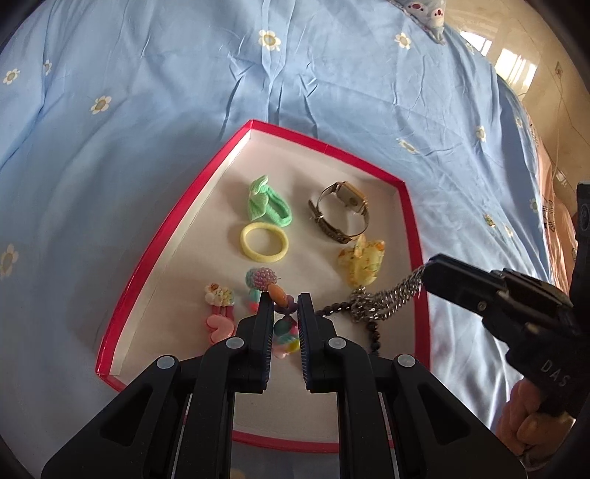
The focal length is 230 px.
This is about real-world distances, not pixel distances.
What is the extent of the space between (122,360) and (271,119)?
35.7 centimetres

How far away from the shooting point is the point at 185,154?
9.33 inches

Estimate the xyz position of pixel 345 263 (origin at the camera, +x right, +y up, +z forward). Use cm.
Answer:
(5.2, -1.8, 18.7)

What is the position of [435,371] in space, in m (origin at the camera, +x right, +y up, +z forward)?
(0.132, -0.114, 0.142)

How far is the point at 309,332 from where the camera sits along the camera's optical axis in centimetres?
8.6

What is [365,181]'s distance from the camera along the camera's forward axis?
0.27 m

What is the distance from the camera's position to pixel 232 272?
0.16 meters

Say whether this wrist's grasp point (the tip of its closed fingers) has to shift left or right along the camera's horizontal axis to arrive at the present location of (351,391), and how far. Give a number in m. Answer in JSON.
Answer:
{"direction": "right", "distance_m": 0.020}

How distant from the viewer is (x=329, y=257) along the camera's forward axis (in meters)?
0.19

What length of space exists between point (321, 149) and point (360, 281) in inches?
6.46

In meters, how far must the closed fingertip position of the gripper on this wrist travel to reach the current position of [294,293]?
0.03

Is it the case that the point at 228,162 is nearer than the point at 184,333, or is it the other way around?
the point at 184,333

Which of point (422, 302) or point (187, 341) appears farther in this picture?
point (422, 302)

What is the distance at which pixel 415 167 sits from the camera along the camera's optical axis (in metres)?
0.32

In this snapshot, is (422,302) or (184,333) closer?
(184,333)

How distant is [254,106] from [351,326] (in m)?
0.34

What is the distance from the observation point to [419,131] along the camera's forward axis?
1.258 feet

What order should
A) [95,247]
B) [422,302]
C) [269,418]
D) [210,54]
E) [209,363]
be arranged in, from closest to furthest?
[209,363], [269,418], [95,247], [422,302], [210,54]

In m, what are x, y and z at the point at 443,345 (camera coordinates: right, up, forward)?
(0.148, -0.097, 0.158)

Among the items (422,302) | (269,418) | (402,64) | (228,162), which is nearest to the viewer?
(269,418)

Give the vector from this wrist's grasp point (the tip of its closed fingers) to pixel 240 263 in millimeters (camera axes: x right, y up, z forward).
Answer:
(-33, 19, 36)

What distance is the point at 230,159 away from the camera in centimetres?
21.9

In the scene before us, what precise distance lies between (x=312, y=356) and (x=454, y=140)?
23.39 inches

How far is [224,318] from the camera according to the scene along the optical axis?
0.13 m

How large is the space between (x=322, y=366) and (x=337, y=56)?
1.613 ft

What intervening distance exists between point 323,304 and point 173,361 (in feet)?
0.40

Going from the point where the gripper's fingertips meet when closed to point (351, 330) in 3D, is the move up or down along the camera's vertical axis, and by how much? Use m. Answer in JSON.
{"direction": "down", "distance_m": 0.032}
